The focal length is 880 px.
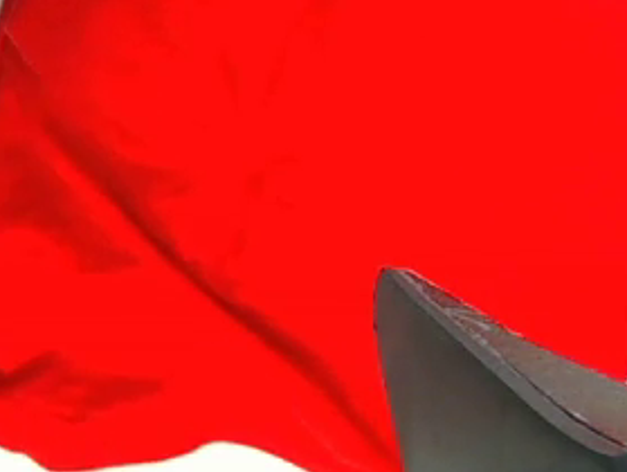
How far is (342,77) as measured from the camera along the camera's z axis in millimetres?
278

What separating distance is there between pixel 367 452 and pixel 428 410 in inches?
8.63

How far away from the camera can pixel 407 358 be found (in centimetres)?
13.8

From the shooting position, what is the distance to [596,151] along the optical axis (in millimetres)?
306

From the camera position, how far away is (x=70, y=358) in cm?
29.9

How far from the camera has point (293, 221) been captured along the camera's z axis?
0.975ft

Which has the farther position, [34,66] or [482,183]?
[482,183]

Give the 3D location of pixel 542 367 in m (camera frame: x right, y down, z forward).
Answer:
(0.025, 0.015, 0.105)

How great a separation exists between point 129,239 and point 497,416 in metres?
0.201

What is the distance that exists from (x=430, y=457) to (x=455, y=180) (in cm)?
18.2

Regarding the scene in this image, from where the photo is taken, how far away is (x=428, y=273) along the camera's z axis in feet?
1.037

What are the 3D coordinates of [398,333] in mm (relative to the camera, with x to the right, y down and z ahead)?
(12, 15, 142)

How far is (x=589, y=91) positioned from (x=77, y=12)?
0.534ft

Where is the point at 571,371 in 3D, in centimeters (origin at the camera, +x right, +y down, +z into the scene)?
(2.8, 1.5, 10.4)

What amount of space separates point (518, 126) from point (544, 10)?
37 millimetres

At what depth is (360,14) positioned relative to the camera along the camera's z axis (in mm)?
270

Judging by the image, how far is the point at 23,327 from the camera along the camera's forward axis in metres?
0.291

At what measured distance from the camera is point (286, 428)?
0.339 metres

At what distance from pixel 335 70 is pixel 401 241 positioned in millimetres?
65
